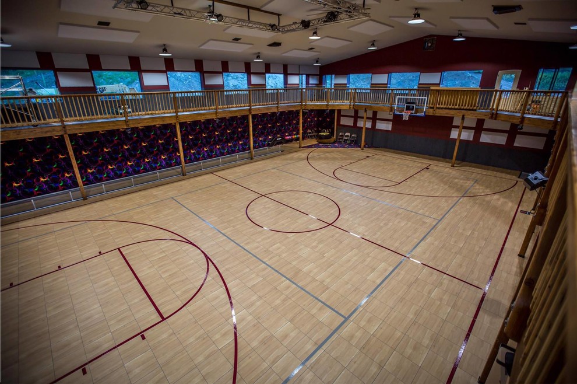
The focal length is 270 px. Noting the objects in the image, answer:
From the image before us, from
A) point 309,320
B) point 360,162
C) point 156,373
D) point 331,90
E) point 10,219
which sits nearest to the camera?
point 156,373

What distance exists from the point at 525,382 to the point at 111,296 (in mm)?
6316

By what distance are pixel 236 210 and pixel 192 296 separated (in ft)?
12.3

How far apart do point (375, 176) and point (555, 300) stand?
35.5 ft

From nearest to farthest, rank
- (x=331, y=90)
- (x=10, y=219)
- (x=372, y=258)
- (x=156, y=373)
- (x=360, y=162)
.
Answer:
1. (x=156, y=373)
2. (x=372, y=258)
3. (x=10, y=219)
4. (x=360, y=162)
5. (x=331, y=90)

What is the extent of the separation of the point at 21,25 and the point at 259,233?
10.0m

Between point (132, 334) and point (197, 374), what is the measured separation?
59.3 inches

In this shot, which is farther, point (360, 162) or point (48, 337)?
point (360, 162)

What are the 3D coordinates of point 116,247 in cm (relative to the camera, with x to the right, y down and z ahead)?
(-441, 141, 695)

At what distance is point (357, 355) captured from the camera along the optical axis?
13.7 ft

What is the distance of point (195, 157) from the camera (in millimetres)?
13234

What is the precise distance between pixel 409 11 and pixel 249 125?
8396mm

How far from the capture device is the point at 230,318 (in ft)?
15.9

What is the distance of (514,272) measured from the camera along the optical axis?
5.90m

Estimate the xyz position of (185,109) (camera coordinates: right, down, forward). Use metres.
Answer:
(-4.42, -3.55, 11.67)

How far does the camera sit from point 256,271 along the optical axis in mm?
6020

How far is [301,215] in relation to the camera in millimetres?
8438

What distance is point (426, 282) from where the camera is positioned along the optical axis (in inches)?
223

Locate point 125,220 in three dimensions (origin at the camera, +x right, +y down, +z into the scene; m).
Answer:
(-4.95, 0.88, 8.24)

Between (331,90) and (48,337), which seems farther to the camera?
(331,90)

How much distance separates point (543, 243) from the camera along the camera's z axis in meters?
2.54

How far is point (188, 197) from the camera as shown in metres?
9.86

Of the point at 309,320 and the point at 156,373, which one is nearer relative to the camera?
the point at 156,373
